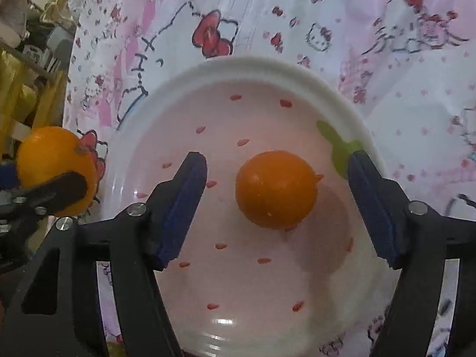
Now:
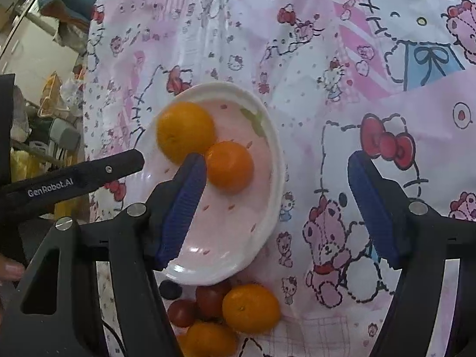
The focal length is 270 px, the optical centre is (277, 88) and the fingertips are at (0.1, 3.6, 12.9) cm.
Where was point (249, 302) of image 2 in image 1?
out of view
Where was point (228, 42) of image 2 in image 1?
[312, 1]
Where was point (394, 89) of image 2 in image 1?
out of view
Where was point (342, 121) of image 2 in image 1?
out of view
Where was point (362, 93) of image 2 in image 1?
out of view
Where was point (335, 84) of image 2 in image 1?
out of view
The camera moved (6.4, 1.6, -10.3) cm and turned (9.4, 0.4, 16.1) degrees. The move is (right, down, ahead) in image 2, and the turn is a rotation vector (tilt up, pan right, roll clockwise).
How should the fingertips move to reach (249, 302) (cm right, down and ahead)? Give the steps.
Same point in image 1: out of view, so can't triangulate
Depth by eye ~ 14.8 cm
Right of the camera ~ -2.0 cm
Down from the camera ~ 15.4 cm
Offset = (right, down, depth) - fingertips = (-2.0, 15.4, 14.8) - (0.1, 3.6, 12.9) = (-2.1, 11.8, 1.9) cm
Would the fingertips close on that exact spot? no
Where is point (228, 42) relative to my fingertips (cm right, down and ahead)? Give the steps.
Same point in image 1: (312, 1)
Lens distortion: small
Corrected for the turn = (312, 1) rotated by (-9.4, -0.4, -16.1) degrees = (290, 42)
Shift in x = 290 - 228 = 62 px
Pixels from centre = 290 - 277 = 13 px
Depth = (focal length * move right - pixels from centre * move ahead) / shift = (270 * 6.4 - 13 * (-10.3)) / 62 = (1728 - (-133.9)) / 62 = 1861.9 / 62 = 30.0 cm
Right of the camera ~ -5.6 cm
Down from the camera ~ -5.3 cm
Offset = (right, down, depth) - fingertips = (-5.6, -5.3, 30.0) - (0.1, 3.6, 12.9) = (-5.7, -8.9, 17.1) cm
Would the fingertips close on that exact spot? no
